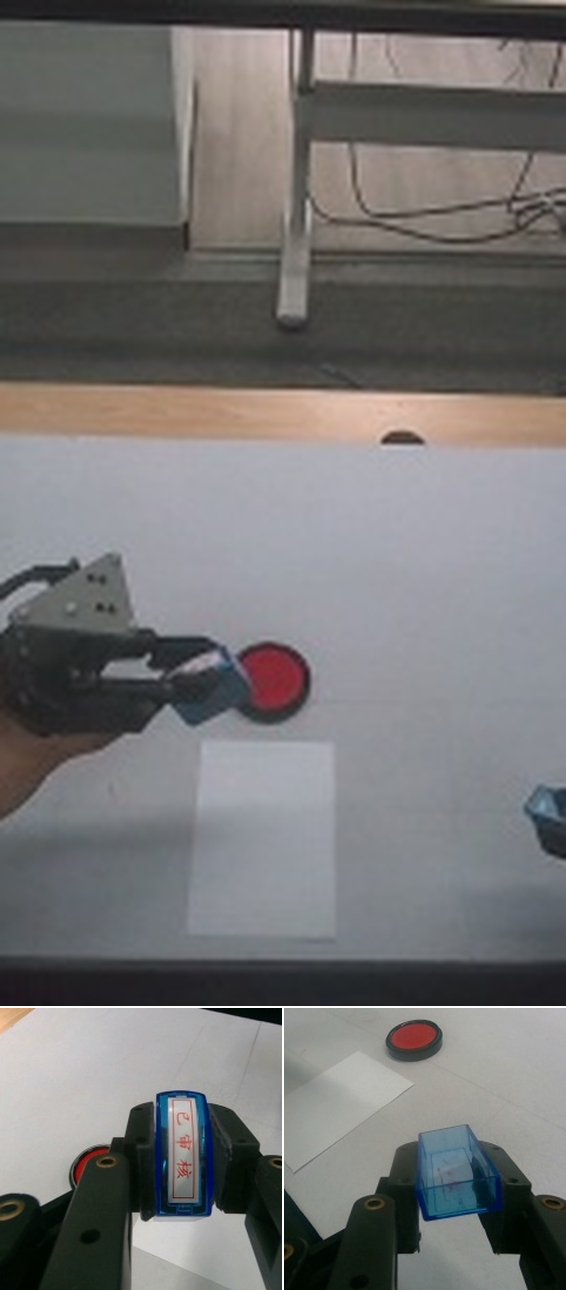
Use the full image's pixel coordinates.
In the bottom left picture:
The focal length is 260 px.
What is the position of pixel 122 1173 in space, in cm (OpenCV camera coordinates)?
(-0.5, 0.7, 7.6)

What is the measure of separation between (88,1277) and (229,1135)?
0.204ft

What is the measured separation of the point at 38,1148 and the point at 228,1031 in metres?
0.358

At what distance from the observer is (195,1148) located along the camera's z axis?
9.4 centimetres

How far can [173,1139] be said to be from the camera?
95 millimetres

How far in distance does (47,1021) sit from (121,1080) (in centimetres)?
20.2

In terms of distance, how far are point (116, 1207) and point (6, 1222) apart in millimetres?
25

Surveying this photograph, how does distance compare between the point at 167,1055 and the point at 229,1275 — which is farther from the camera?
the point at 167,1055

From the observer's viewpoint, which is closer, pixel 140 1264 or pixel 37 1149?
pixel 140 1264

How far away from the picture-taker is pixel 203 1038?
16.45 inches

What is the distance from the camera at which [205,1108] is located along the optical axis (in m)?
0.100

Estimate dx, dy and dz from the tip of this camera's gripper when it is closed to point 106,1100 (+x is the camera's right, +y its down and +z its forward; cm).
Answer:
(-5.8, -6.0, 23.3)

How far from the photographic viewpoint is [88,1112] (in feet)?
1.079

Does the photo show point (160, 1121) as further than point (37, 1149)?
No

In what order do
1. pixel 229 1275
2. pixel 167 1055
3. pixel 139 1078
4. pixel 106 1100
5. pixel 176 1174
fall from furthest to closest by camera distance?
pixel 167 1055 → pixel 139 1078 → pixel 106 1100 → pixel 229 1275 → pixel 176 1174

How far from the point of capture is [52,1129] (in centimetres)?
31.4

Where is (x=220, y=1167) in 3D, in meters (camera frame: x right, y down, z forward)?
(0.028, 0.006, 0.089)

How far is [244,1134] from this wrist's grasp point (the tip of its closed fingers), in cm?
3.1

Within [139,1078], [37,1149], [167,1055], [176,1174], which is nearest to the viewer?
[176,1174]

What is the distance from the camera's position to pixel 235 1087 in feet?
1.146

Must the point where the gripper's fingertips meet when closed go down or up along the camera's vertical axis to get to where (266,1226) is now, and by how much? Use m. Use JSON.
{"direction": "down", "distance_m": 0.028}

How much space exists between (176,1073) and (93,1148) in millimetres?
175

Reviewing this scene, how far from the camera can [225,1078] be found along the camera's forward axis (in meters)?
0.360

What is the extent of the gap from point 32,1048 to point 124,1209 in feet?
1.376

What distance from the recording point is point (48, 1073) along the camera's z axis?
374 millimetres

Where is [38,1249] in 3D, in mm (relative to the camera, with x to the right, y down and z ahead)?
(-25, 25, 65)

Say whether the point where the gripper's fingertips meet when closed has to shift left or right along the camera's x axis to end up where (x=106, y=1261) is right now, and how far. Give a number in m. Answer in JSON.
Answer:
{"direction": "left", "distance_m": 0.020}
